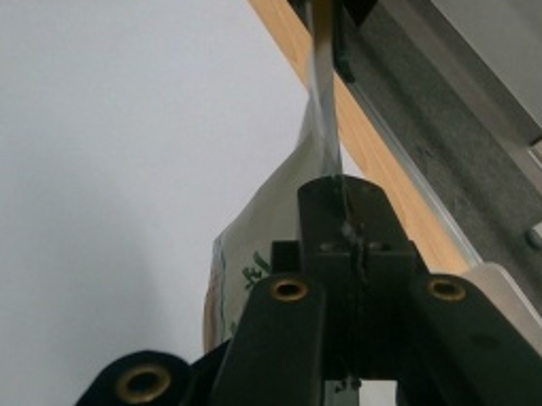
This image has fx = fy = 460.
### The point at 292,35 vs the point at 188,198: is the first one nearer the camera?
no

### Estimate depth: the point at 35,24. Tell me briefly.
The camera is 0.382 m from the point at 35,24.

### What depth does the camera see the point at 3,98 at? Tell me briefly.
Its depth is about 0.342 m.

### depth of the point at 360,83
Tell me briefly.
Somewhere near 1.499 m.

